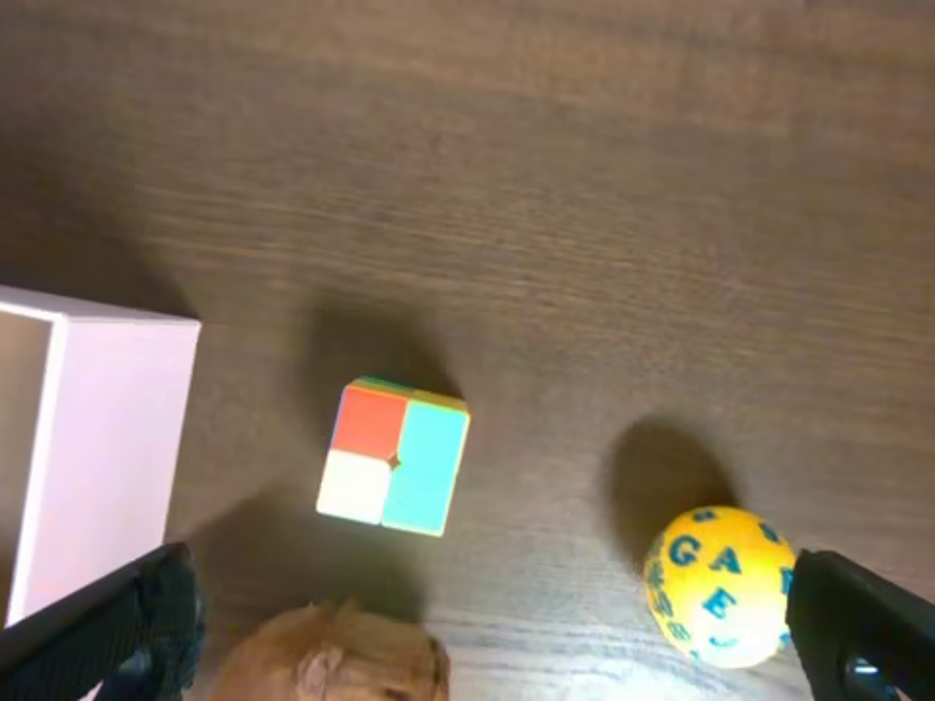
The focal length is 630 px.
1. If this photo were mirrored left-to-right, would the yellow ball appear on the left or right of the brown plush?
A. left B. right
A
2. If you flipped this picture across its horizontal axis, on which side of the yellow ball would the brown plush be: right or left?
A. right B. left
B
